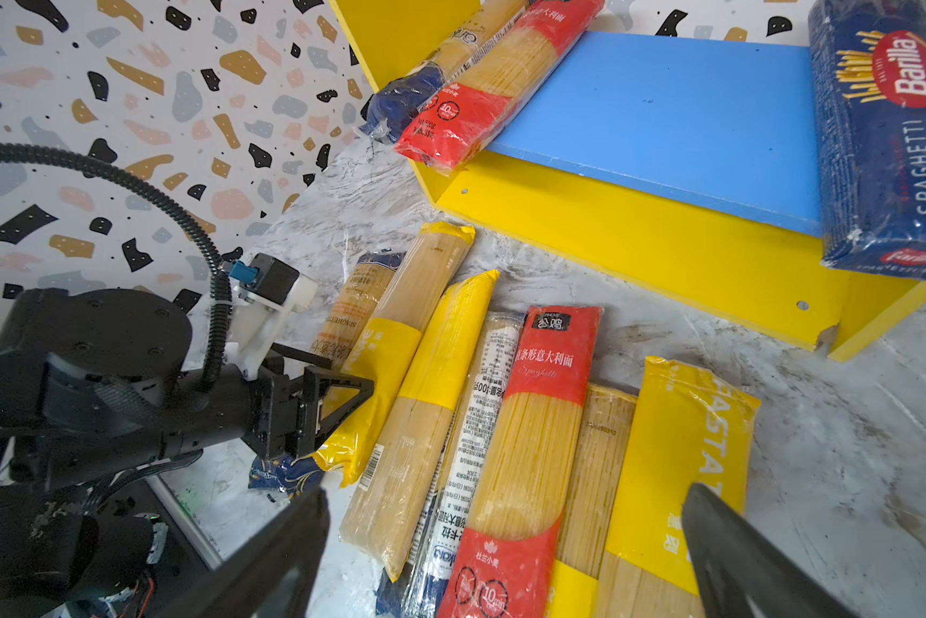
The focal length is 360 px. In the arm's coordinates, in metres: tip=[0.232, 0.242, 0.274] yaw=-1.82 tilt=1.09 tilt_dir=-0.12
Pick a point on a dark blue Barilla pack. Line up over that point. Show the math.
Dark blue Barilla pack: at (912, 212)
Where the gripper would land: (572, 542)
Gap right in the picture ≈ 0.203 m
Gap up in the picture ≈ 0.128 m
Picture right, in the arm's axes = (cos(yaw), sin(yaw)) = (cos(-1.82), sin(-1.82)) = (-0.247, -0.969)
Picture up, in the arm's axes = (-sin(yaw), cos(yaw)) = (0.969, -0.247)
Move = gap right · picture right + gap up · picture up = 0.203 · (-0.247, -0.969) + 0.128 · (0.969, -0.247) = (0.074, -0.228) m
Goal = tip + move = (0.232, 0.242) + (0.074, -0.228) = (0.306, 0.014) m
Length of the move = √(0.074² + (-0.228)²) = 0.240 m
Lined up before the move (within 0.02 m)? 0.240 ≥ 0.02, so no
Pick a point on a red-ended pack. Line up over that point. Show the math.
Red-ended pack: at (469, 111)
Where the gripper would land: (572, 542)
Gap right in the picture ≈ -0.048 m
Gap up in the picture ≈ 0.312 m
Picture right, in the arm's axes = (cos(yaw), sin(yaw)) = (cos(-1.82), sin(-1.82)) = (-0.247, -0.969)
Picture up, in the arm's axes = (-sin(yaw), cos(yaw)) = (0.969, -0.247)
Move = gap right · picture right + gap up · picture up = -0.048 · (-0.247, -0.969) + 0.312 · (0.969, -0.247) = (0.314, -0.031) m
Goal = tip + move = (0.232, 0.242) + (0.314, -0.031) = (0.546, 0.211) m
Length of the move = √(0.314² + (-0.031)²) = 0.316 m
Lined up before the move (within 0.02 m)? 0.316 ≥ 0.02, so no
